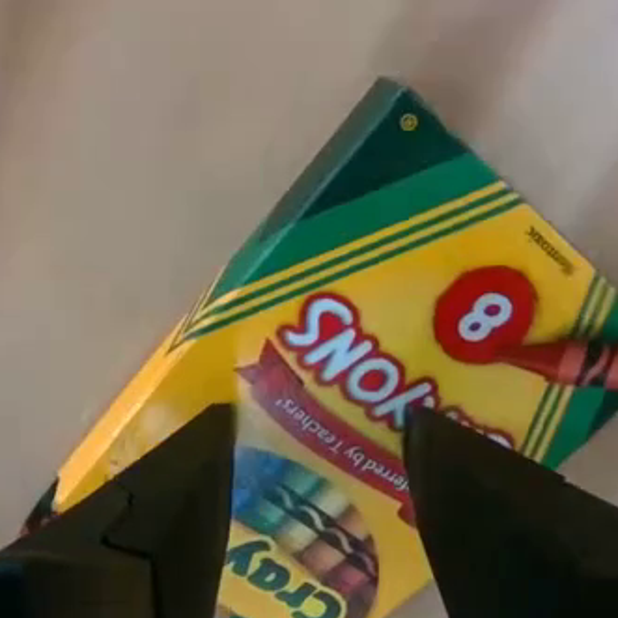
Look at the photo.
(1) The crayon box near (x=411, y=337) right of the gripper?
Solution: yep
